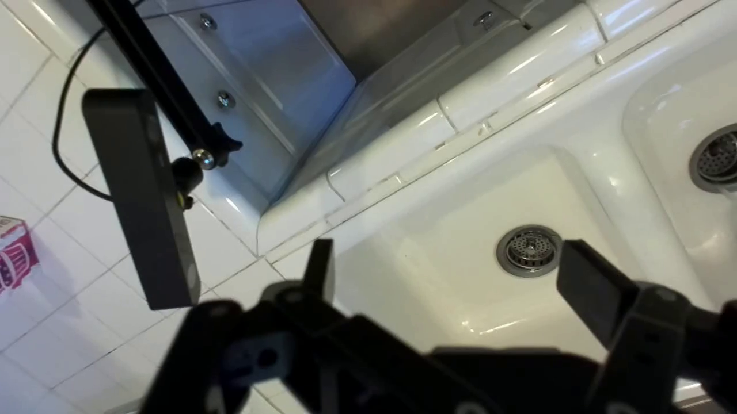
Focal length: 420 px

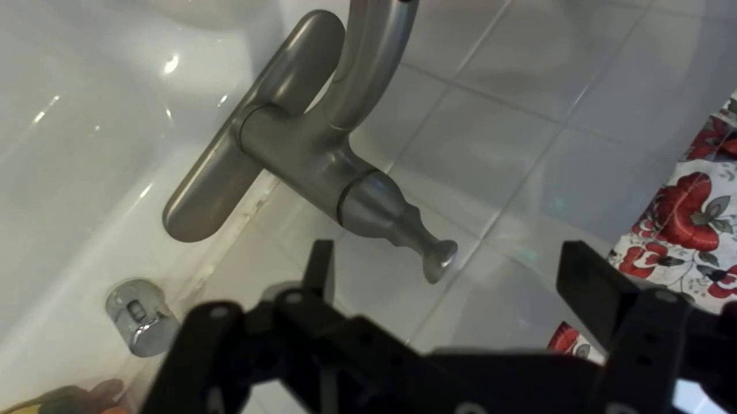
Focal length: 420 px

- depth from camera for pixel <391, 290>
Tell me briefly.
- Somewhere near 351 mm.
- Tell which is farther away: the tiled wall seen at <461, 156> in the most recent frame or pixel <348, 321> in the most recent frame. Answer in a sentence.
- The tiled wall seen at <461, 156> in the most recent frame is further.
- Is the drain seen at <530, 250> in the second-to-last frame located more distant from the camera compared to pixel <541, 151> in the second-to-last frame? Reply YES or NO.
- YES.
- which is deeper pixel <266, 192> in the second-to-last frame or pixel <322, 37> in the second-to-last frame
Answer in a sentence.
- My answer is pixel <322, 37> in the second-to-last frame.
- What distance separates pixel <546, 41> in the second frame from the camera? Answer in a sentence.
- I'd say 360 mm.
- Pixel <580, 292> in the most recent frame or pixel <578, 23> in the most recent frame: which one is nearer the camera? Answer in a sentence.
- The nearer one is pixel <580, 292> in the most recent frame.
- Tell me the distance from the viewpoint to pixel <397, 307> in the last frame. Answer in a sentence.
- I'd say 343 mm.
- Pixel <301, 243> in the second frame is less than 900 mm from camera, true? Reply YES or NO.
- YES.
